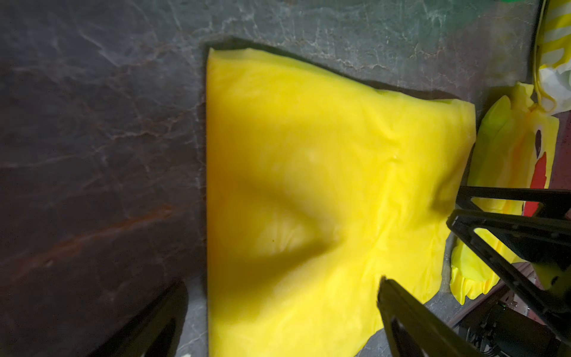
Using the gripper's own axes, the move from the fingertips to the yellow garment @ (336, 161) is 0.03 m right, 0.04 m up and 0.04 m forward.
